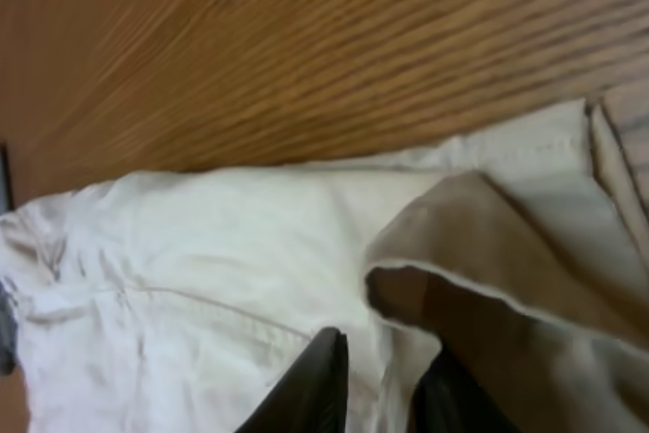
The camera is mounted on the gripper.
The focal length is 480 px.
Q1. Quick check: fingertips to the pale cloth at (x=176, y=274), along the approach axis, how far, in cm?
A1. Approx. 9.9 cm.

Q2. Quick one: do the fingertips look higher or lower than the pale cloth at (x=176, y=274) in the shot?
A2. The fingertips are lower in the shot.

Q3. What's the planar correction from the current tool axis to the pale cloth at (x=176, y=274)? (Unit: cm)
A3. The alignment correction needed for the pale cloth at (x=176, y=274) in the tool frame is 8.7 cm to the left and 5.3 cm down.

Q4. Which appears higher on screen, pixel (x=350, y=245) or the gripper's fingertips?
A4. In the image, pixel (x=350, y=245) appears higher than the gripper's fingertips.

